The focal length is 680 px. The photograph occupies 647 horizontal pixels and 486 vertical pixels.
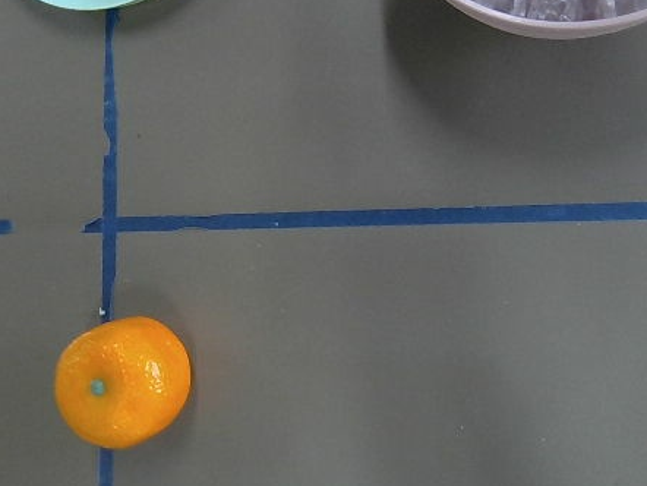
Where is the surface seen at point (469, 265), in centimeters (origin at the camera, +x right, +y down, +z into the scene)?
(8.7, 1.4, 39.7)

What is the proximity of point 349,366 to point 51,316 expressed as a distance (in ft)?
0.668

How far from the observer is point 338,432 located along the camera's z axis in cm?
41.6

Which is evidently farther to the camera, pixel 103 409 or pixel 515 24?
pixel 103 409

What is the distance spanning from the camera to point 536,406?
0.388m

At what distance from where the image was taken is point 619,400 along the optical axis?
0.376m

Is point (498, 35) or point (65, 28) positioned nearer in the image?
point (498, 35)

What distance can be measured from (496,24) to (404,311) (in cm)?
17.6

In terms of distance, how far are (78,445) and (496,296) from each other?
0.288 metres

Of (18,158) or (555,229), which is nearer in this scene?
(555,229)

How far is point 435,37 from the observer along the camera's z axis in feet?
1.322

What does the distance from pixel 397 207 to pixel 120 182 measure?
18.5 centimetres

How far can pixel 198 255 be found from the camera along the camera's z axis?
0.440 metres

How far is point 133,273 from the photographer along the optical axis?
451 millimetres

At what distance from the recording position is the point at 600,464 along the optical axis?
14.90 inches

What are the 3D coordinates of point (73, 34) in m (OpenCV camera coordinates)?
(-0.169, -0.142, 0.464)

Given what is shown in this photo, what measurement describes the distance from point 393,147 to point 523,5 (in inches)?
4.50

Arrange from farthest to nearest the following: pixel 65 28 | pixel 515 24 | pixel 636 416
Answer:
pixel 65 28
pixel 636 416
pixel 515 24

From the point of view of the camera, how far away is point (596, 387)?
0.379 meters

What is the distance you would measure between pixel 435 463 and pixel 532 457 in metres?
0.056

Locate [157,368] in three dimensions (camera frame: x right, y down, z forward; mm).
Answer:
(-94, 71, 398)

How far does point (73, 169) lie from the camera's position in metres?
0.463

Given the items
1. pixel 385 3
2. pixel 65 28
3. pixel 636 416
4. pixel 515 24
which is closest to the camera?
pixel 515 24
